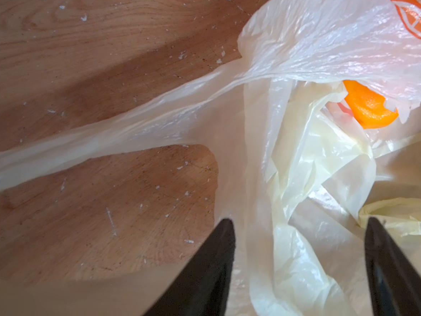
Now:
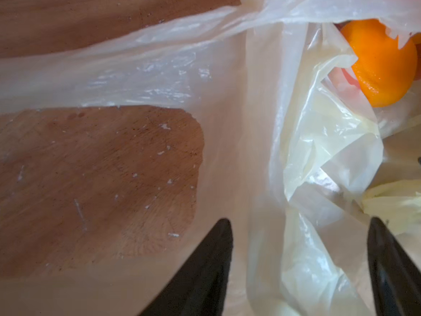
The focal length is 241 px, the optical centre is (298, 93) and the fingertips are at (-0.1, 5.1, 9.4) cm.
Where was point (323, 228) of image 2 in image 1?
[321, 241]
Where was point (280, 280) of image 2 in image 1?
[279, 287]
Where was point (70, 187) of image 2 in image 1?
[103, 197]
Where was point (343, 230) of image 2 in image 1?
[339, 243]
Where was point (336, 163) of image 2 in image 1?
[335, 179]
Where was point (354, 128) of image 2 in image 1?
[349, 149]
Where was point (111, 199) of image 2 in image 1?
[136, 208]
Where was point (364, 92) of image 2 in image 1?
[357, 118]
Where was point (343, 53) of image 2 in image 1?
[334, 91]
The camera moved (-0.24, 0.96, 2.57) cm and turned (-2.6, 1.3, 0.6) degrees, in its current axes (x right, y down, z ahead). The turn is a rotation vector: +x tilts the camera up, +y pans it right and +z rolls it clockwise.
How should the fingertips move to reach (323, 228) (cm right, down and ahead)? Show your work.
Match in image 1: (321, 241)
Lens distortion: small
Without the rotation = (321, 241) rotated by (2.6, -1.3, -0.6) degrees = (316, 226)
Disparity in x = 316 − 323 = -7 px, too small to triangulate
Depth ≈ 19.8 cm
Right of the camera ≈ 2.1 cm
Down from the camera ≈ 10.4 cm
Offset = (right, down, depth) − fingertips = (2.1, 10.4, 19.8) − (-0.1, 5.1, 9.4) = (2.2, 5.3, 10.4) cm
Between the fingers? no
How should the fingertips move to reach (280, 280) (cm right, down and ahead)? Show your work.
Match in image 1: (279, 287)
Lens distortion: small, but non-square pixels can throw off triangulation
Depth ≈ 13.8 cm
Right of the camera ≈ -1.0 cm
Down from the camera ≈ 10.0 cm
Offset = (right, down, depth) − fingertips = (-1.0, 10.0, 13.8) − (-0.1, 5.1, 9.4) = (-0.9, 4.9, 4.4) cm
Between the fingers? no
